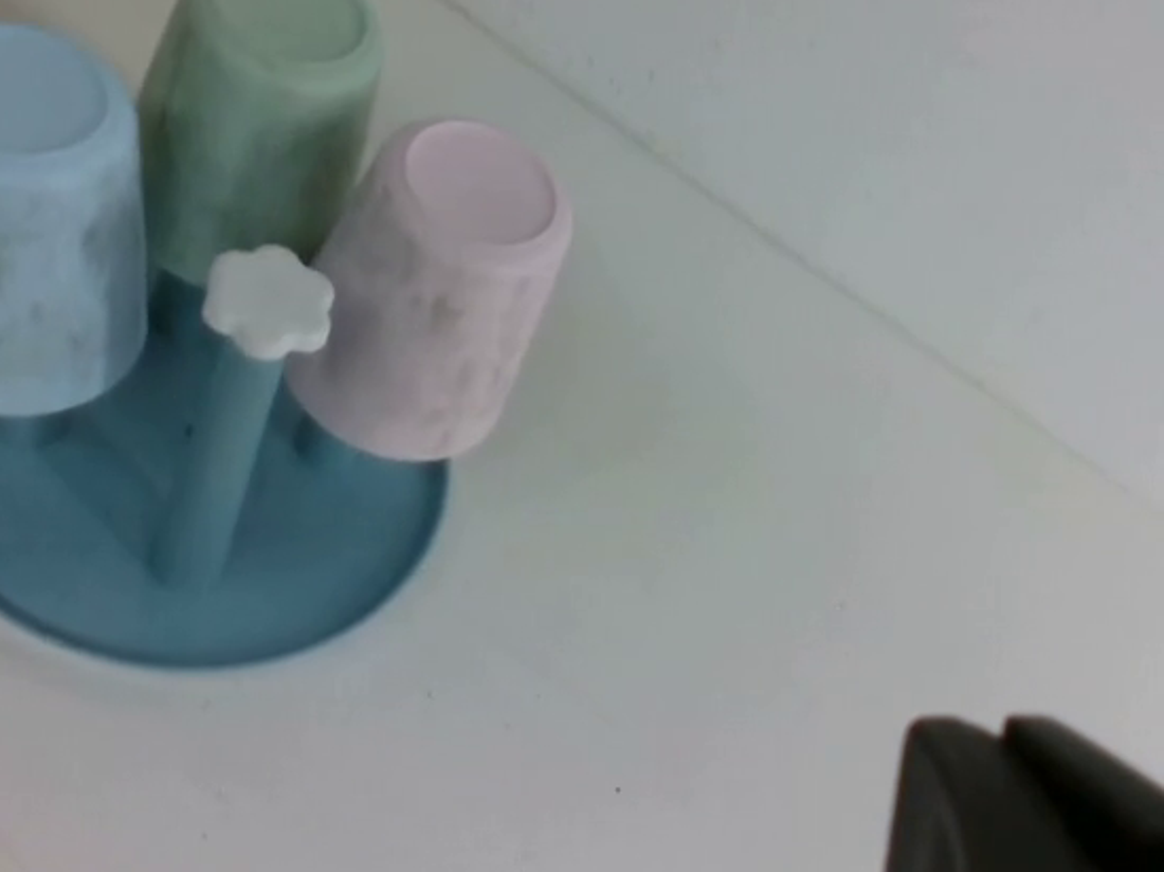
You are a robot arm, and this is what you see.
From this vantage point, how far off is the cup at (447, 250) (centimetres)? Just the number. 33.7
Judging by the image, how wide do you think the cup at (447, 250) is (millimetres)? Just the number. 64
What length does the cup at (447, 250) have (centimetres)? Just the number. 10.5
